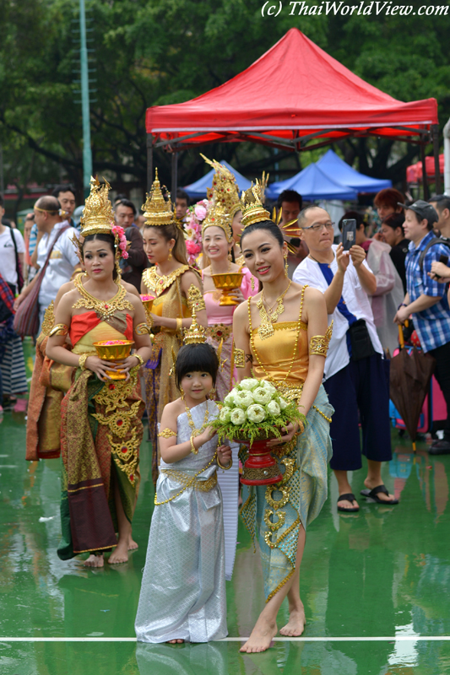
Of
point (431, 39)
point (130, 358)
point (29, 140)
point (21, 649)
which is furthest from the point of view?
point (29, 140)

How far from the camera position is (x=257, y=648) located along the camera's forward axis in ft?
11.3

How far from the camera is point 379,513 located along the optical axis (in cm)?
538

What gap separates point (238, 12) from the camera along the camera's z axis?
72.6 ft

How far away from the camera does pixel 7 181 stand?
40219 millimetres

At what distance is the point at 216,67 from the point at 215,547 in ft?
73.4

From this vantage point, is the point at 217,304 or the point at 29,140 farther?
the point at 29,140

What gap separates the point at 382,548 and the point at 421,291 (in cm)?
253

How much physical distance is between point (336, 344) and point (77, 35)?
74.0 ft

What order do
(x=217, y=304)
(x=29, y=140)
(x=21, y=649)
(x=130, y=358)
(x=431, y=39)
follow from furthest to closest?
(x=29, y=140) → (x=431, y=39) → (x=217, y=304) → (x=130, y=358) → (x=21, y=649)

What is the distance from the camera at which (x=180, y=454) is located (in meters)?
3.64

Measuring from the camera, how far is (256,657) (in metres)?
3.41

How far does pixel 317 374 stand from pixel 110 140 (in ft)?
80.5

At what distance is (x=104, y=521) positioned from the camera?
4477mm

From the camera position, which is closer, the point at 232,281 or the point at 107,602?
the point at 107,602

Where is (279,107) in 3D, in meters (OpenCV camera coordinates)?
(0.47, -1.99, 7.26)

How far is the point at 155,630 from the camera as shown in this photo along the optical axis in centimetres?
360

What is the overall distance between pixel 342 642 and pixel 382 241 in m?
5.42

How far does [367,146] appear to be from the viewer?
87.6 feet

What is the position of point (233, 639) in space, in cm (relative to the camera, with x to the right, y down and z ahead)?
(4, 129, 359)

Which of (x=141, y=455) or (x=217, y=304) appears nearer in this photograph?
(x=217, y=304)

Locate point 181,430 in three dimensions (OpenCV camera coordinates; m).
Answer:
(-0.20, 0.42, 3.75)

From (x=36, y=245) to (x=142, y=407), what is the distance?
4.30 m
